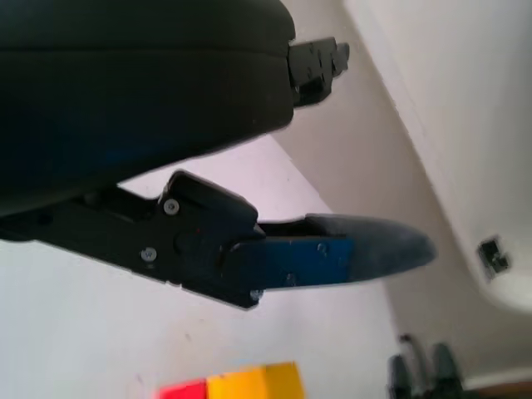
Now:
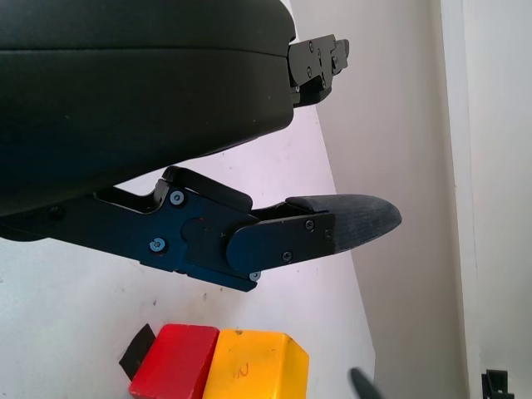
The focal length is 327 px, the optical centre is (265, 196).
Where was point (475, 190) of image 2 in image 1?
[426, 92]
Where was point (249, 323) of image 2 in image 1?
[251, 322]
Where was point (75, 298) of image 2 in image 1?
out of view
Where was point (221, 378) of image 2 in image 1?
out of view
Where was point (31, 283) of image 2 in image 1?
out of view
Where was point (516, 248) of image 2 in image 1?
[482, 131]
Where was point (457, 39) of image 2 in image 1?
out of view
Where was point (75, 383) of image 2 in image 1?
out of view
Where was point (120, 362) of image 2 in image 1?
out of view
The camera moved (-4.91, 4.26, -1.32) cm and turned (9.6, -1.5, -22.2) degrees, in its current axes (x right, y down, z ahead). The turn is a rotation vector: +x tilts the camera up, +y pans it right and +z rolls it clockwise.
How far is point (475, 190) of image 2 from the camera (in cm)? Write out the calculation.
Same point in image 1: (426, 92)
Lens distortion: small
Without the rotation = (426, 92) rotated by (-9.6, 1.5, 22.2) degrees = (450, 216)
Parallax in y = 216 - 190 = 26 px
Pixels from centre = 216 - 196 = 20 px
Depth = (focal length * move down - pixels from centre * move ahead) / parallax = (327 * 4.26 - 20 * (-1.32)) / 26 = (1393.02 - (-26.4)) / 26 = 1419.42 / 26 = 54.6 cm
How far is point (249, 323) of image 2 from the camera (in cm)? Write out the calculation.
Same point in image 1: (251, 322)
Lens distortion: small
Without the rotation = (251, 322) rotated by (-9.6, 1.5, 22.2) degrees = (197, 373)
Parallax in x = 197 - 249 = -52 px
Pixels from centre = 197 - 265 = -68 px
Depth = (focal length * move right - pixels from centre * move ahead) / parallax = (327 * (-4.91) - (-68) * (-1.32)) / (-52) = (-1605.57 - 89.76) / (-52) = -1695.33 / (-52) = 32.6 cm
